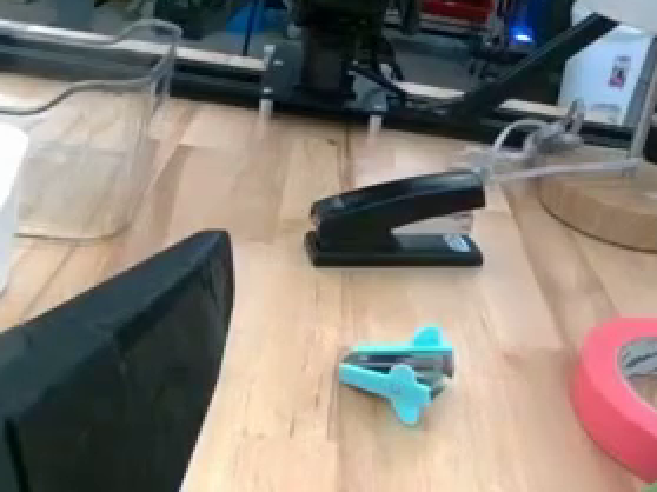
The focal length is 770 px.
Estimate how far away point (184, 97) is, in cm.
75.2
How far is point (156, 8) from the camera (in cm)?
207.2
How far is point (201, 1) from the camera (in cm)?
236.6
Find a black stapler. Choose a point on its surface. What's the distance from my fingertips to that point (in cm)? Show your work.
Where the fingertips would meet: at (491, 270), depth: about 11.0 cm
Black stapler: at (359, 215), depth: about 49.2 cm
Forward = object depth - fingertip depth = 49.2 - 11.0 = 38.2 cm
Right of the fingertips: about -5.0 cm
Down from the fingertips: about 3.2 cm
Straight-line distance = sqrt(forward^2 + right^2 + down^2) = sqrt(38.2^2 + (-5.0)^2 + 3.2^2) = 38.7 cm
